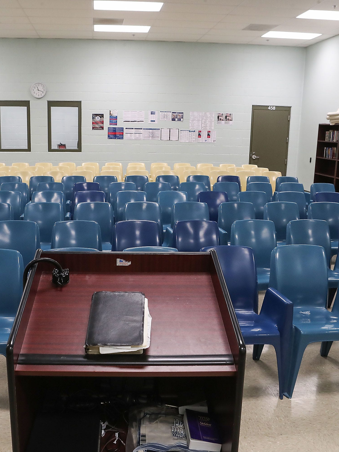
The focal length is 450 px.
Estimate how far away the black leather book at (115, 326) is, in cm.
145.9
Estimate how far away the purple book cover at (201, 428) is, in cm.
170.6
